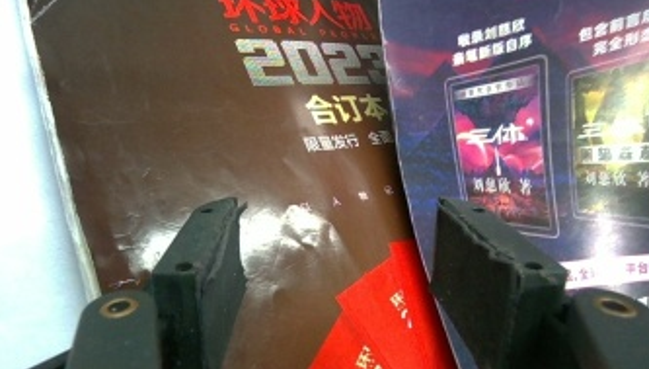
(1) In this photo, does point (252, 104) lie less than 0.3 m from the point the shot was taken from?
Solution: yes
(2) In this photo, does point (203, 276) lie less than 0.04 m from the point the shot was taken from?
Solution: no
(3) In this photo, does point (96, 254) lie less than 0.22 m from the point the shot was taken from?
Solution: yes
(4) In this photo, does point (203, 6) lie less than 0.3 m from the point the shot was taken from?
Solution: yes
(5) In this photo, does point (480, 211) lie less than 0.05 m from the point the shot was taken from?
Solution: no
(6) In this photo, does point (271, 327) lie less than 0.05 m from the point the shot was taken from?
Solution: no
